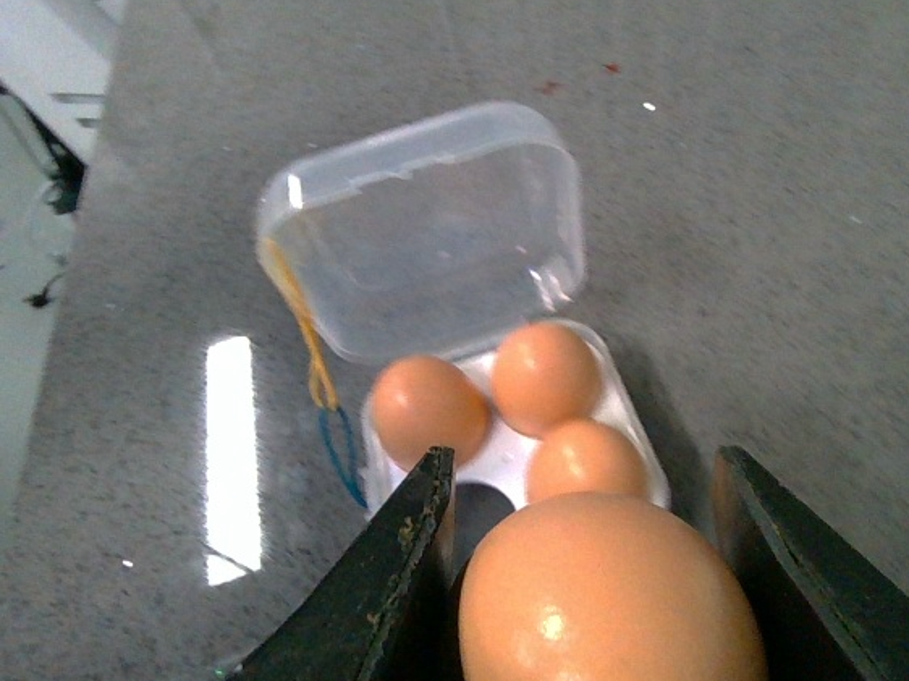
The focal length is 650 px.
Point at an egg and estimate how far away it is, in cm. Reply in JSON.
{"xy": [599, 600], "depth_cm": 7.1}
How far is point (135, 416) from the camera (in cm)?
32.0
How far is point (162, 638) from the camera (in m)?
0.249
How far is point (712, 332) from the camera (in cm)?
29.4
